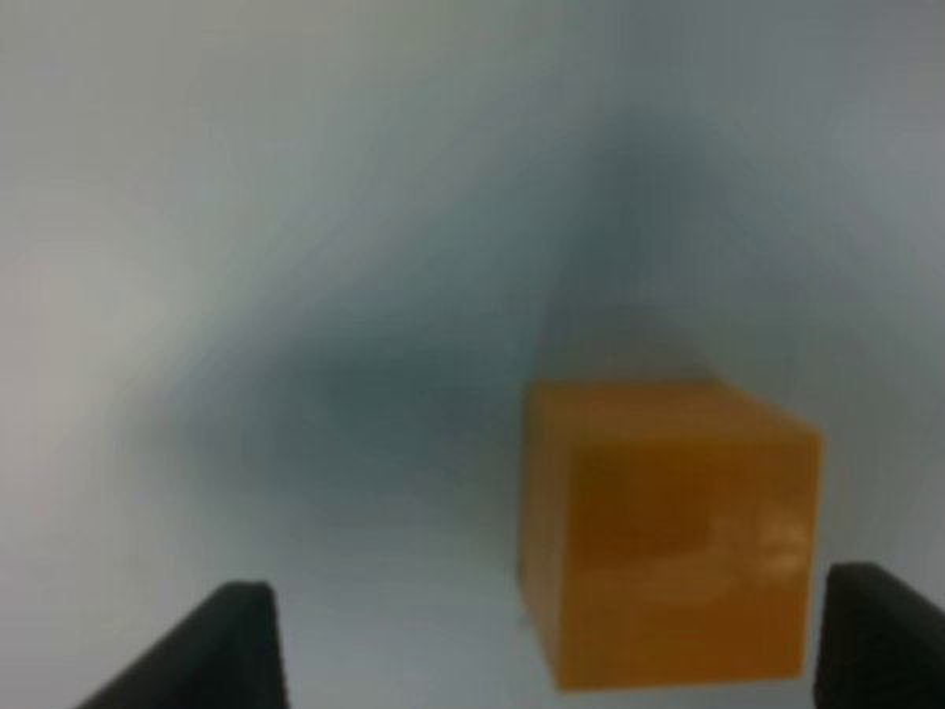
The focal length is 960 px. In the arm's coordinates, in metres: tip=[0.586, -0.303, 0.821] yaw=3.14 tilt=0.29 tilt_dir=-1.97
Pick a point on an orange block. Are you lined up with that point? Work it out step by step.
Orange block: pixel (670, 495)
Going straight down, the gripper lands at: (472, 497)
Offset right in the image: about 0.024 m
Offset up in the image: about 0.010 m
Image right, in the arm's axes = (cos(yaw), sin(yaw)) = (cos(3.14), sin(3.14)) = (-1.000, 0.002)
Image up, in the arm's axes = (-sin(yaw), cos(yaw)) = (-0.002, -1.000)
Move = offset right * image right + offset up * image up = 0.024 * (-1.000, 0.002) + 0.010 * (-0.002, -1.000) = (-0.024, -0.010) m
Goal = tip + move = (0.586, -0.303) + (-0.024, -0.010) = (0.562, -0.313) m
Distance to move = sqrt((-0.024)^2 + (-0.010)^2) = 0.026 m
Lined up (within 0.02 m)? 0.026 >= 0.02, so no
